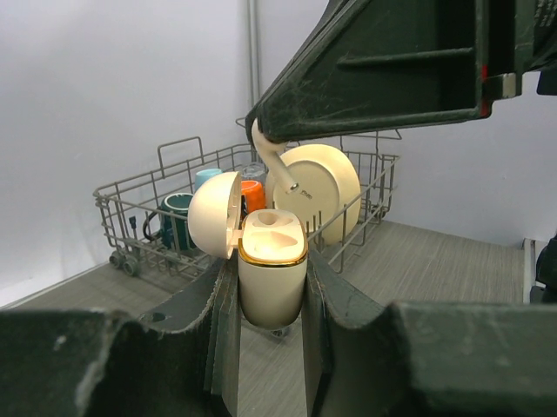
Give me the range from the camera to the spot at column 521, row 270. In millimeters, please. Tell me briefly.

640 mm from the camera.

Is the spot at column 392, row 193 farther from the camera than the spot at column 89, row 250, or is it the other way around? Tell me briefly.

The spot at column 392, row 193, it's more distant.

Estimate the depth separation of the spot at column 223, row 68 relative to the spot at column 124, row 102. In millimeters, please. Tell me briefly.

It's 201 mm deeper.

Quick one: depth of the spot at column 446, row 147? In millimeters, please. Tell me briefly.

Around 761 mm.

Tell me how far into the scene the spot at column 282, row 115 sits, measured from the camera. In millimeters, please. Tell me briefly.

Roughly 117 mm.

